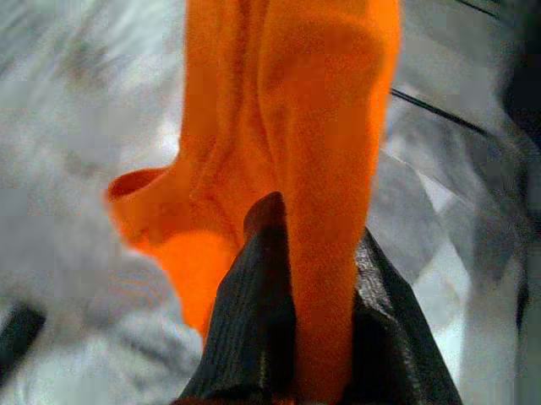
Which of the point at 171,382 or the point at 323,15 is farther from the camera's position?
the point at 171,382

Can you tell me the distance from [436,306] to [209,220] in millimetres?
895

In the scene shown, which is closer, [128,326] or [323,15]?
[323,15]

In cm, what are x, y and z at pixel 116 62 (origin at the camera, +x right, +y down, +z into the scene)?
(-44.0, -39.2, 98.1)

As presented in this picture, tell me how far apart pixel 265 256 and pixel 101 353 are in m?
0.773

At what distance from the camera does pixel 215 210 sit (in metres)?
0.128

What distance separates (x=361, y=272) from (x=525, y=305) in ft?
3.290

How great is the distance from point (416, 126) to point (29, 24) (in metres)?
1.189

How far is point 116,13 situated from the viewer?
105.8 centimetres

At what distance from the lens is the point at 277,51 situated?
0.063 metres

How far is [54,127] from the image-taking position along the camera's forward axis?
0.875 metres

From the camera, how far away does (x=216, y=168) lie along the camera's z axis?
0.384 feet

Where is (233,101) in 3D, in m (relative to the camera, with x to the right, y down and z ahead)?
(-0.010, -0.027, 0.096)

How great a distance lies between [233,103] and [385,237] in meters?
0.883

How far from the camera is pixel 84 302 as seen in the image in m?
0.721

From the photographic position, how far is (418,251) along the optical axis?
35.89 inches

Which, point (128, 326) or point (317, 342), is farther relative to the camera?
point (128, 326)

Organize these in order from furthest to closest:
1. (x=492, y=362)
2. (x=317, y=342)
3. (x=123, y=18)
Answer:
(x=123, y=18) > (x=492, y=362) > (x=317, y=342)

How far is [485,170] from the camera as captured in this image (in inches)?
41.92

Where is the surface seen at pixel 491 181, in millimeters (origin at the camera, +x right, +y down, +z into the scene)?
(685, -54, 1052)

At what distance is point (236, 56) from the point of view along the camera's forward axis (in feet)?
0.288

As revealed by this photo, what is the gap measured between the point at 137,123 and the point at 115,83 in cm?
14.8

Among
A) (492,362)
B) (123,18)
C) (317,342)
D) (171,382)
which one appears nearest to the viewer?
(317,342)
